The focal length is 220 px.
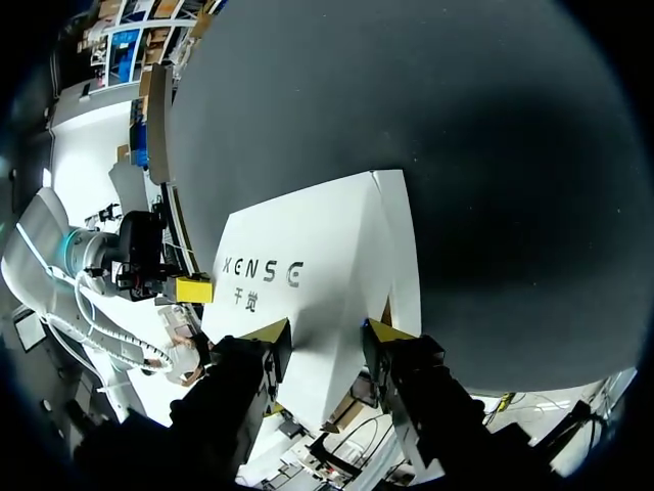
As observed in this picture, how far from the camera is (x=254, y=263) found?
159 mm

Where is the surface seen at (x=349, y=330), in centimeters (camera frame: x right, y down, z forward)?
(1.0, 4.2, 10.2)

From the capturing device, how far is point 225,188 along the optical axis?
0.318 meters

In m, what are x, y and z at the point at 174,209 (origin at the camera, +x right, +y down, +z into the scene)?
(-0.955, -0.227, 1.061)

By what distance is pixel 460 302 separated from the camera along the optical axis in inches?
5.40

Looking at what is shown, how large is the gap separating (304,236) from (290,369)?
0.081 meters

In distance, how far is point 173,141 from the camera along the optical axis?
0.528 metres

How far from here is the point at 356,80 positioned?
13.3cm

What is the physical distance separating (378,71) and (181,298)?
281mm

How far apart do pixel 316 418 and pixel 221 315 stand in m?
0.140

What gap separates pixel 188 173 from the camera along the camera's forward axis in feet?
1.473

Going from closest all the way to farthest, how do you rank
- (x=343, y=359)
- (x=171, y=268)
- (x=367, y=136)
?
(x=343, y=359) → (x=367, y=136) → (x=171, y=268)

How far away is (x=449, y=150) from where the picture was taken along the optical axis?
11.3 cm

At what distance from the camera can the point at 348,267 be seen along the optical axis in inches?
4.03

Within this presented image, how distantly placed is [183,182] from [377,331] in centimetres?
64.5

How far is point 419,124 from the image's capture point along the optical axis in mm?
119

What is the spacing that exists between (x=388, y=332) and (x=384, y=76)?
0.167 m

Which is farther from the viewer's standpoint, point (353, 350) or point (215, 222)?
point (215, 222)

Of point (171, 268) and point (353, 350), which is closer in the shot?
point (353, 350)

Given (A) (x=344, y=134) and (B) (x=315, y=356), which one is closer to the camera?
(B) (x=315, y=356)

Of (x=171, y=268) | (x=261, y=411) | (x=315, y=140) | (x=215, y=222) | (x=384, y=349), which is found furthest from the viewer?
(x=215, y=222)

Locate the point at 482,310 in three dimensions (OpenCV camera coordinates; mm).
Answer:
(114, 48, 126)

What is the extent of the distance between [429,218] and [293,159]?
14.0 cm
